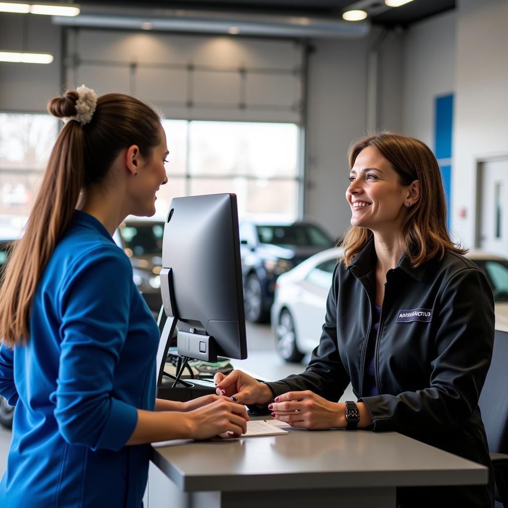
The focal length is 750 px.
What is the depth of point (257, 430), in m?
1.892
